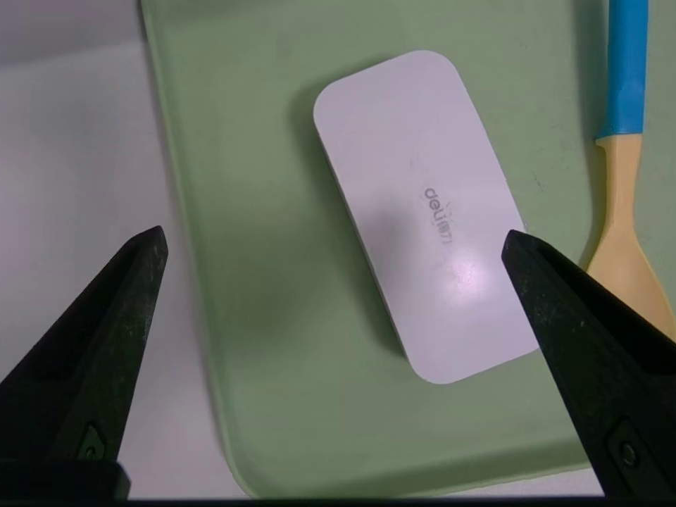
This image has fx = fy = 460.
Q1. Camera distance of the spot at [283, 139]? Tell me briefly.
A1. Seen from the camera, the spot at [283, 139] lies at a depth of 8.1 in.

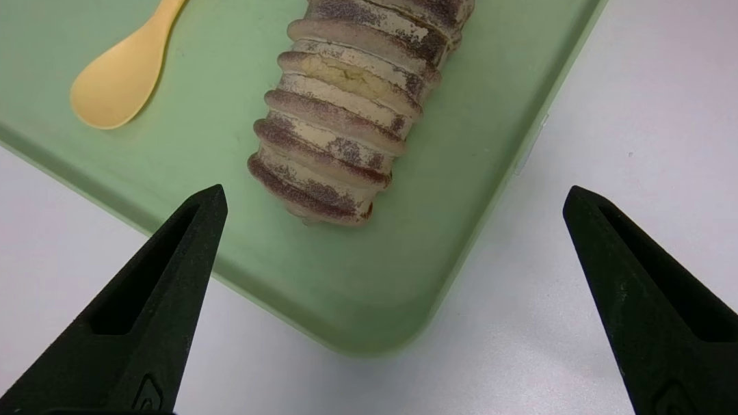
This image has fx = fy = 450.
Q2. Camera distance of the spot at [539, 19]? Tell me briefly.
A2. Seen from the camera, the spot at [539, 19] lies at a depth of 8.0 in.

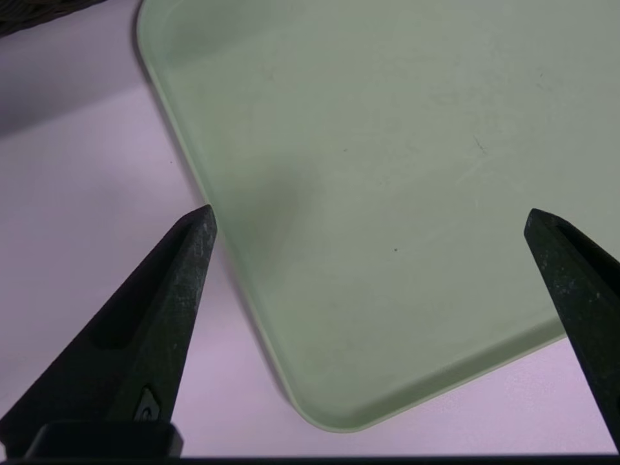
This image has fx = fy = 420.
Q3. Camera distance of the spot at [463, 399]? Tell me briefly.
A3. Seen from the camera, the spot at [463, 399] lies at a depth of 9.8 in.

